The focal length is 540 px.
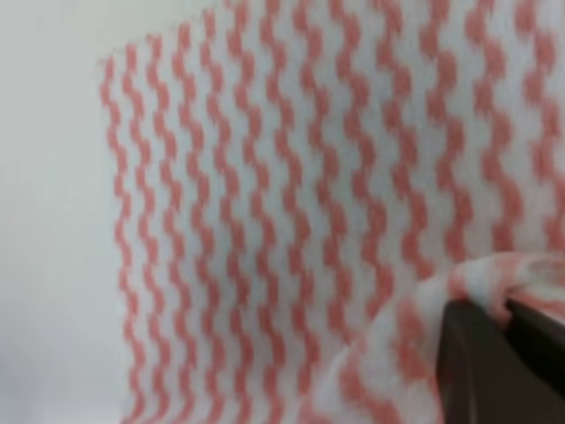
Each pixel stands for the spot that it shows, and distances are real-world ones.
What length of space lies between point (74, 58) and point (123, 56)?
0.037m

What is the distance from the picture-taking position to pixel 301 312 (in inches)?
6.60

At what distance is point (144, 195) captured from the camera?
0.703 feet

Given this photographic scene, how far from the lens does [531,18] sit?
0.146 m

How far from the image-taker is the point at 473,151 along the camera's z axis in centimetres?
14.4

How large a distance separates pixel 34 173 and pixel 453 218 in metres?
0.200

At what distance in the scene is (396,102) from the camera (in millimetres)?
158

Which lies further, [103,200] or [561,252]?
[103,200]

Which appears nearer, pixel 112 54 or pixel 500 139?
pixel 500 139

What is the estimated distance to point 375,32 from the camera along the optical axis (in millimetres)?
166

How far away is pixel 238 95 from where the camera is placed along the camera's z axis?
0.627 feet

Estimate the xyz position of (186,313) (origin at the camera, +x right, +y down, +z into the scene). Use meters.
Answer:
(-0.030, 0.030, 0.191)

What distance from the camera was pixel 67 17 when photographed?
0.245 metres

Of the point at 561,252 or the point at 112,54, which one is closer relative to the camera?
the point at 561,252

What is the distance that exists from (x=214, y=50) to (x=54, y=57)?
9.7 centimetres

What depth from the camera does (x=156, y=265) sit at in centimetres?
19.9

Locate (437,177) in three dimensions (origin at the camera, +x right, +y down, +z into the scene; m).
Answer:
(0.046, -0.014, 0.149)

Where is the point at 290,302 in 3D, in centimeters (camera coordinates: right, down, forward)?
(0.6, 2.4, 17.0)

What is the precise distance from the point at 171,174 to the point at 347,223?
0.078m

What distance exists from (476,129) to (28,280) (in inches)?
8.59

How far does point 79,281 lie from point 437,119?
17.3cm
